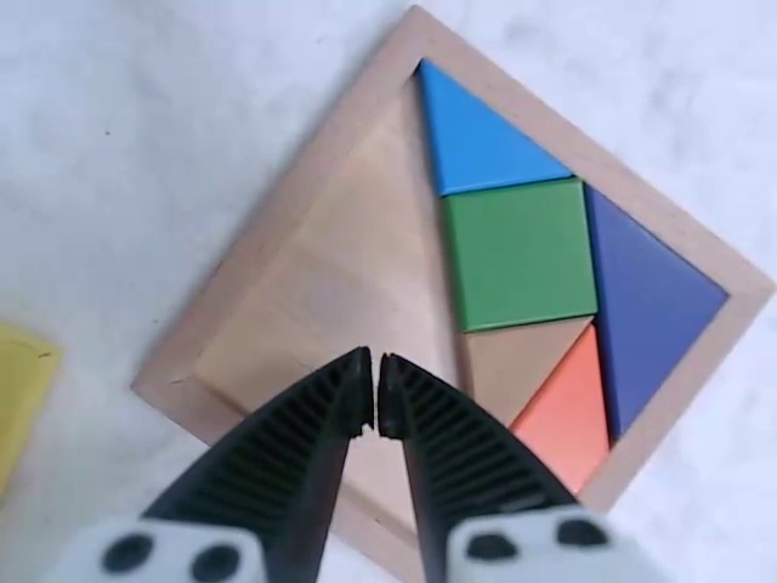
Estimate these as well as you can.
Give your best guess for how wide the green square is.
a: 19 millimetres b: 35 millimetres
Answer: b
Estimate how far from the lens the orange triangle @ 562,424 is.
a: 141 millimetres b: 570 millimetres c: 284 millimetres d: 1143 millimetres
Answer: a
